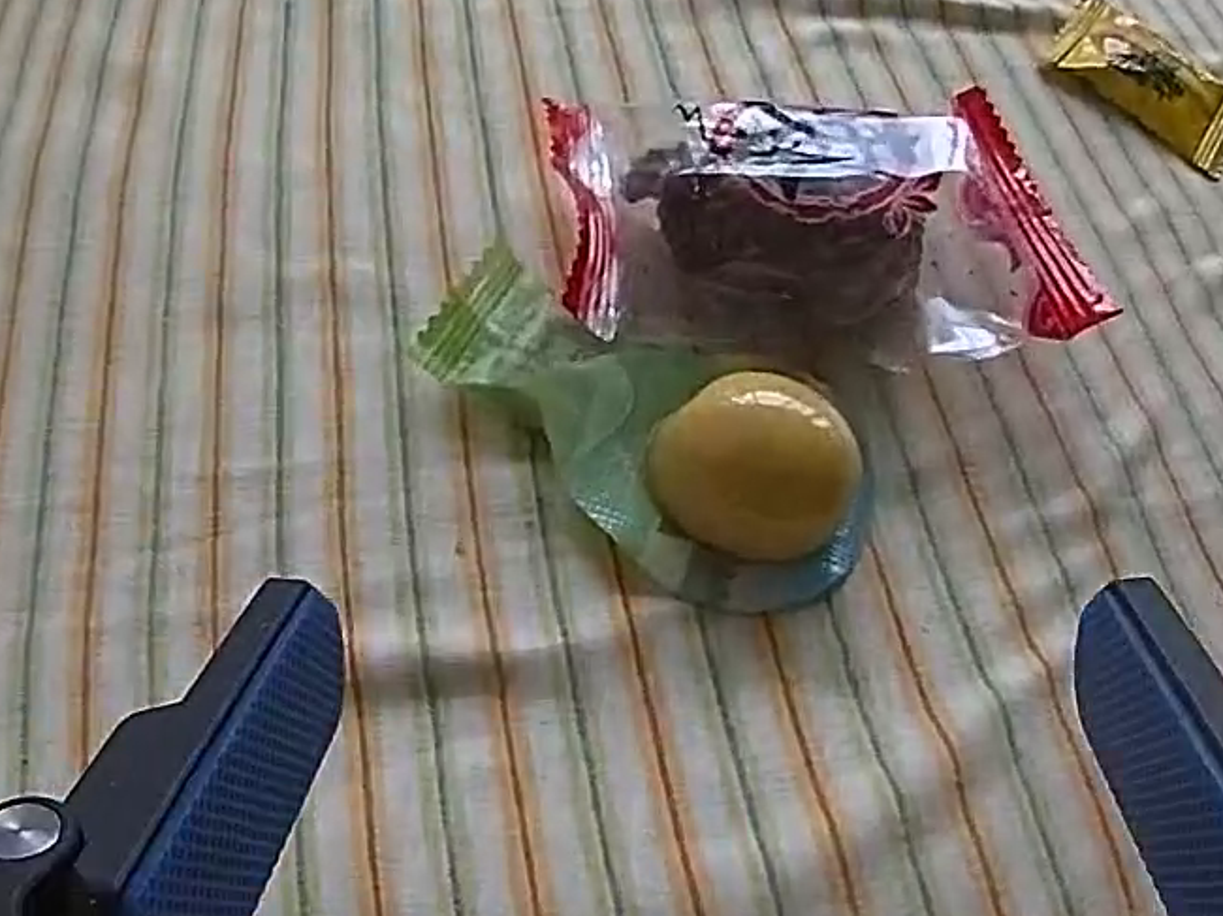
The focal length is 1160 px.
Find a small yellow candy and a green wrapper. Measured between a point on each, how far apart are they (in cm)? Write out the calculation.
Small yellow candy: pixel (757, 458), depth ≈ 15.2 cm
Green wrapper: pixel (497, 337), depth ≈ 17.0 cm
Difference across the image ≈ 4.1 cm
Depth difference = 17.0 - 15.2 = 1.8 cm
Straight-line distance = sqrt(difference across the image^2 + depth difference^2) = sqrt(4.1^2 + 1.8^2) = 4.5 cm
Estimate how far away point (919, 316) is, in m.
0.179
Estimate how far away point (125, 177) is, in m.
0.186
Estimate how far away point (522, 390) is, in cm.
16.5
